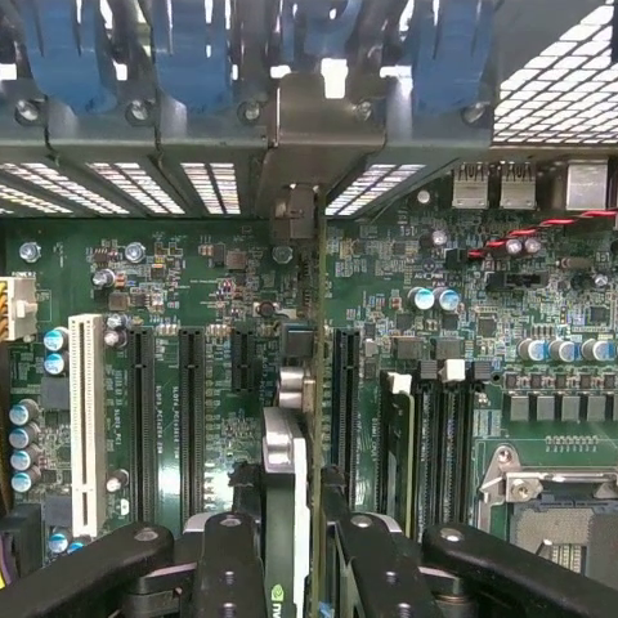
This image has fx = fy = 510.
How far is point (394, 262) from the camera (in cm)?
20.3
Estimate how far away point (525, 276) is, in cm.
19.5
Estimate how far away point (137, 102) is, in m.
0.090
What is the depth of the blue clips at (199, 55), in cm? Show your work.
Physical span ≈ 1.1 cm
Opposite edges: (156, 60), (228, 52)
Span in pixels = √((228 − 156)² + (60 − 52)²) = 72 px
Distance from the camera = focal length × physical span / span in pixels = 510 × 1.1 / 72 = 7.8 cm
